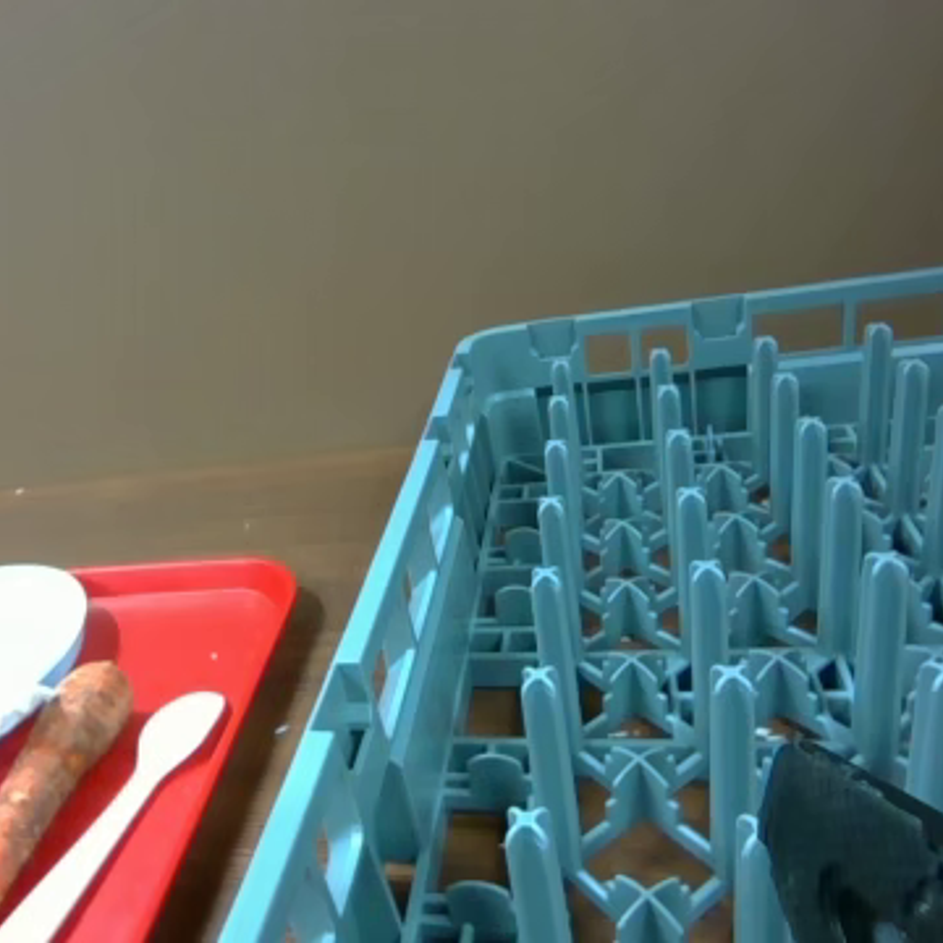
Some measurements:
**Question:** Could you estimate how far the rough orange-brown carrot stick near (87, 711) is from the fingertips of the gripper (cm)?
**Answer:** roughly 31.6 centimeters

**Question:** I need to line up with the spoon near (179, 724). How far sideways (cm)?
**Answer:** left: 8.6 centimeters

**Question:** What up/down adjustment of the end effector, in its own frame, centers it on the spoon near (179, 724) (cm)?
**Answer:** down: 20.1 centimeters

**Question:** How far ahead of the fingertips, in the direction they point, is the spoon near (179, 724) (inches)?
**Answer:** roughly 9.4 inches

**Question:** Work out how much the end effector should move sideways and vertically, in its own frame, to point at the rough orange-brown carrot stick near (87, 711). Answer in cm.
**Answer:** left: 12.3 centimeters, then down: 18.3 centimeters

